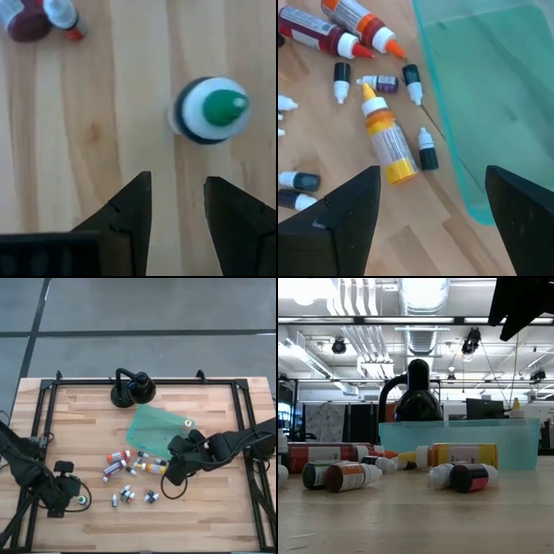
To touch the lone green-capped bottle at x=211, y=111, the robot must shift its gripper 0.011 metres to the right, 0.032 metres up and 0.001 metres forward.
